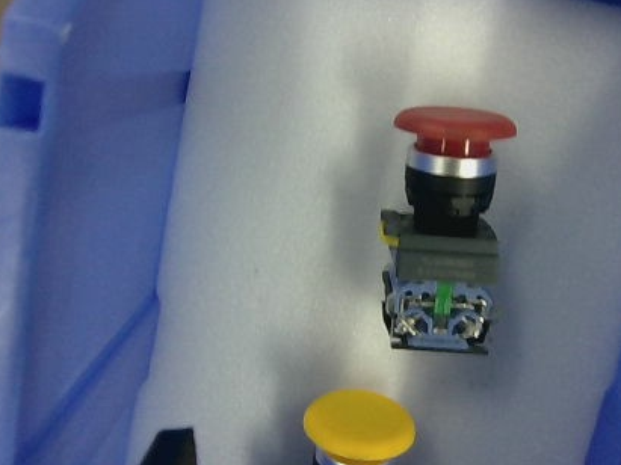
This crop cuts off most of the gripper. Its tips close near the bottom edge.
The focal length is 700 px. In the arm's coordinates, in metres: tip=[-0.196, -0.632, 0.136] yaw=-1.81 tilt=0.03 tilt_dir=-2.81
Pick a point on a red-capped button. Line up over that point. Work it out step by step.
Red-capped button: pixel (447, 130)
Where the gripper would land: (389, 343)
Error right in the image: about 0.018 m
Error up in the image: about 0.069 m
Image right, in the arm's axes = (cos(yaw), sin(yaw)) = (cos(-1.81), sin(-1.81)) = (-0.237, -0.972)
Image up, in the arm's axes = (-sin(yaw), cos(yaw)) = (0.972, -0.237)
Move = error right * image right + error up * image up = 0.018 * (-0.237, -0.972) + 0.069 * (0.972, -0.237) = (0.063, -0.034) m
Target = tip + move = (-0.196, -0.632) + (0.063, -0.034) = (-0.133, -0.666) m
Distance to move = sqrt(0.063^2 + (-0.034)^2) = 0.072 m
Lined up to begin with (within 0.02 m)? 0.072 >= 0.02, so no
